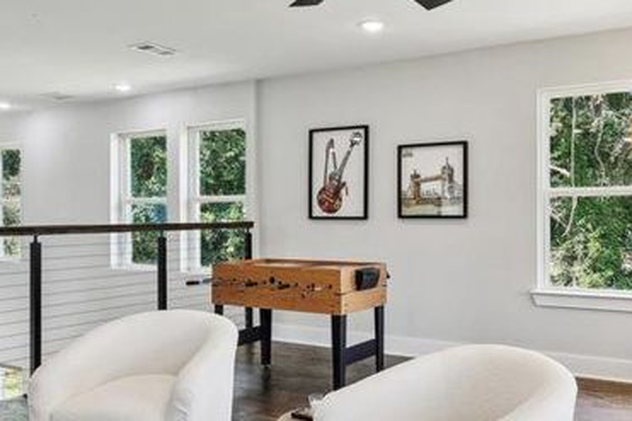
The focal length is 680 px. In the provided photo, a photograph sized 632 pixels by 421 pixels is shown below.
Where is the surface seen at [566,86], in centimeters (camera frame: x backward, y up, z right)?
(-491, 91, 184)

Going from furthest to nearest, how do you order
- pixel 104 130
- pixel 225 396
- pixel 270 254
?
1. pixel 104 130
2. pixel 270 254
3. pixel 225 396

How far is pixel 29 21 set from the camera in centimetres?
467

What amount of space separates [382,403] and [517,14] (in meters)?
3.02

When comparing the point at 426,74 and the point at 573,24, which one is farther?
the point at 426,74

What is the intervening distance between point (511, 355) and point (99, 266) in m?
6.18

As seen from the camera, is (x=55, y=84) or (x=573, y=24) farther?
(x=55, y=84)

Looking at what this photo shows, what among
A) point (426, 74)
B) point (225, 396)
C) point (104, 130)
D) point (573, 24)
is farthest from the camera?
point (104, 130)

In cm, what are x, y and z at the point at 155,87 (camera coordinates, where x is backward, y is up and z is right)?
(-704, 123, -159)

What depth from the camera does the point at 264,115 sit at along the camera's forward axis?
656 cm

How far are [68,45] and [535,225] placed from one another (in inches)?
148

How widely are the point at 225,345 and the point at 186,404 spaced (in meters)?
0.37

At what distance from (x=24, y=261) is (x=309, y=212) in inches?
162

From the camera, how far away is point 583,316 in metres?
4.83

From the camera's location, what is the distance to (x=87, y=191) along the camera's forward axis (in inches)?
313

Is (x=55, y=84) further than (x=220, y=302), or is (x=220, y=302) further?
(x=55, y=84)

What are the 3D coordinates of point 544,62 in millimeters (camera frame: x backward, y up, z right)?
(-5000, 1097, 1709)

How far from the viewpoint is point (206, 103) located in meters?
6.95

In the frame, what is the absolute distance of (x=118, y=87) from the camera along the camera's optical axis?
701cm

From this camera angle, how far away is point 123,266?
760cm

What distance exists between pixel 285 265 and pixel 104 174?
12.5 ft

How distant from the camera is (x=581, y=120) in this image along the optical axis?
16.1ft

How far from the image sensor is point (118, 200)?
7709 millimetres
